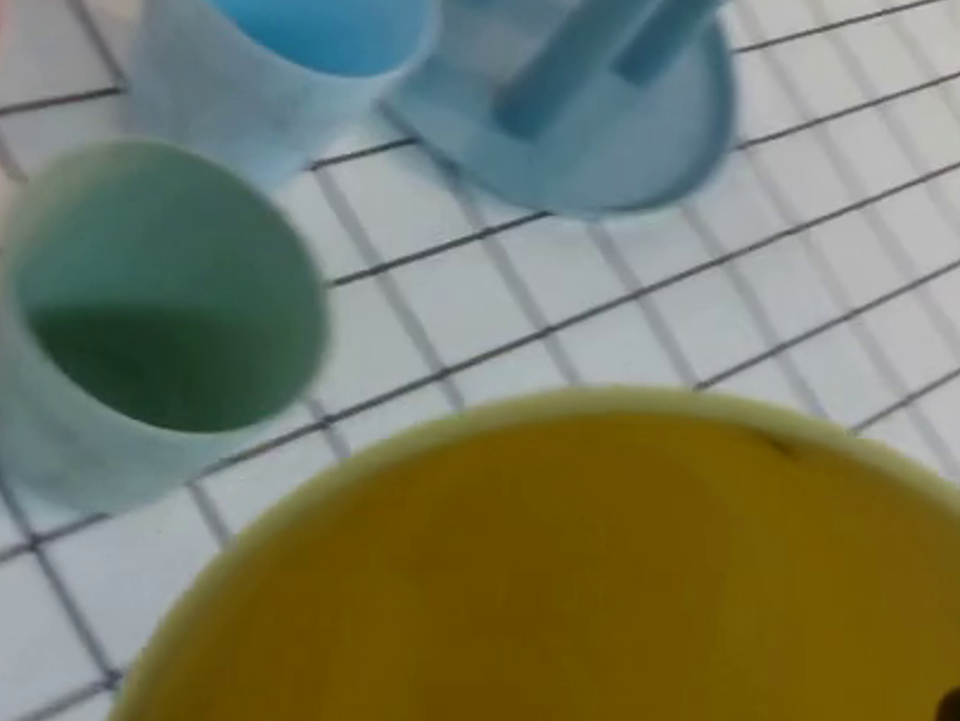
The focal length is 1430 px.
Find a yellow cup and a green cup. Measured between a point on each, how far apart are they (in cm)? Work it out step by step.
Yellow cup: at (553, 703), depth ≈ 16.1 cm
Green cup: at (162, 311), depth ≈ 39.1 cm
Offset across the image ≈ 11.6 cm
Depth offset = 39.1 - 16.1 = 23.0 cm
Total distance = sqrt(offset across the image^2 + depth offset^2) = sqrt(11.6^2 + 23.0^2) = 25.8 cm
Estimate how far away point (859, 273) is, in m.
0.594
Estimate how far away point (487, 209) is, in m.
0.505
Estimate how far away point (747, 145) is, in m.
0.590
